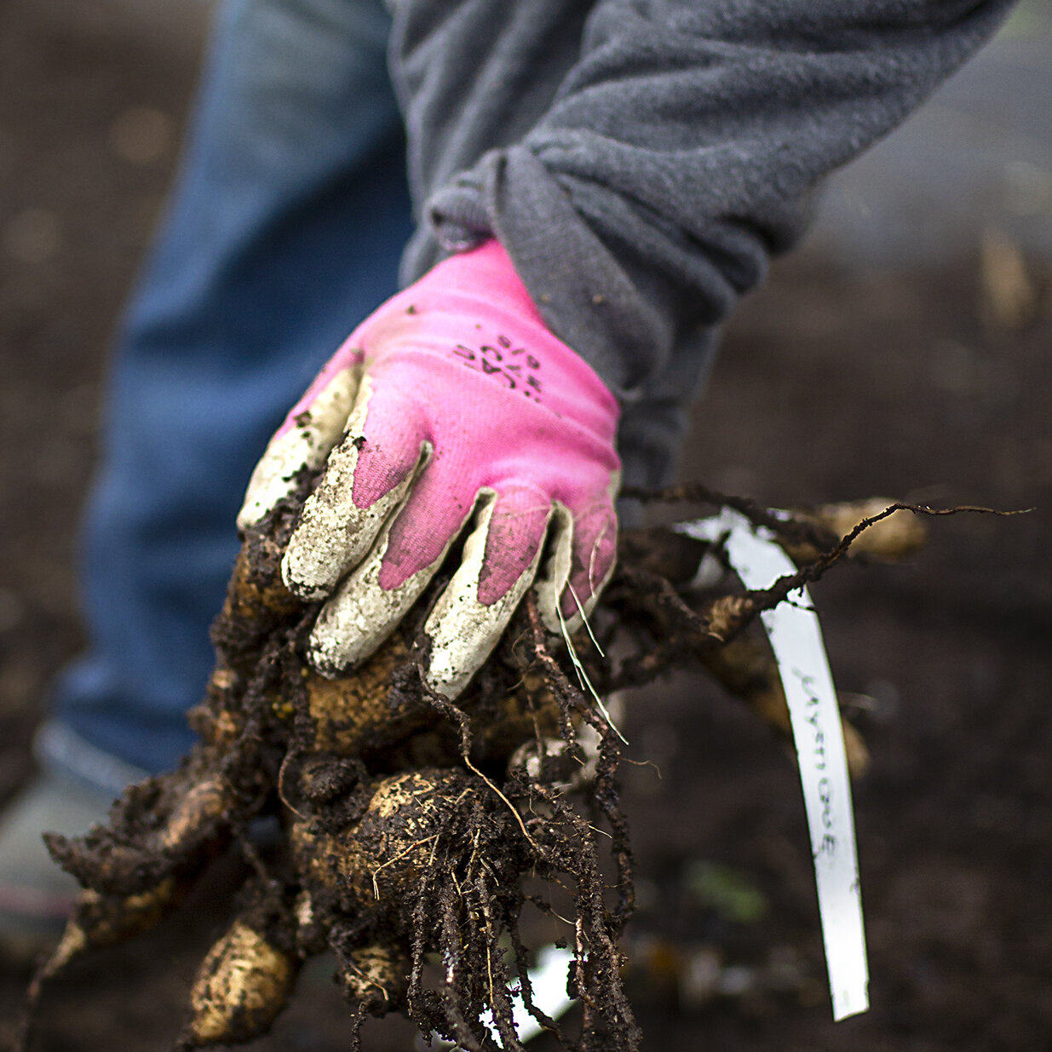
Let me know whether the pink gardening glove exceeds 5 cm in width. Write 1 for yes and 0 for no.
1
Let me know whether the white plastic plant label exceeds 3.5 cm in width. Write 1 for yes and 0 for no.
0
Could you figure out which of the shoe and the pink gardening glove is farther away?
The shoe.
